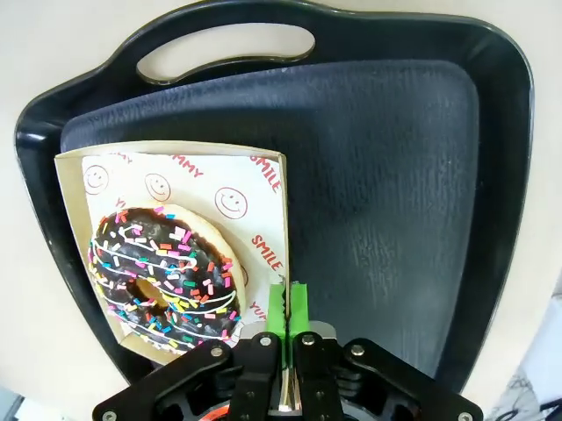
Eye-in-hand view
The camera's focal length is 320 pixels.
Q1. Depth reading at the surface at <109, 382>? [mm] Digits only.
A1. 293

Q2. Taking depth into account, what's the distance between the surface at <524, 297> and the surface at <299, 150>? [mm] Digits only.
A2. 198

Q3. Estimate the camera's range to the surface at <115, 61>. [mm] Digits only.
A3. 118

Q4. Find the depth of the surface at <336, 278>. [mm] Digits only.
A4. 186

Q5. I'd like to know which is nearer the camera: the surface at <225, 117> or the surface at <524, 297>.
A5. surface at <225, 117>

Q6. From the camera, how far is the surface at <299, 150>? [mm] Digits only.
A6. 155

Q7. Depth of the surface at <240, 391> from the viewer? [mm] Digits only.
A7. 78

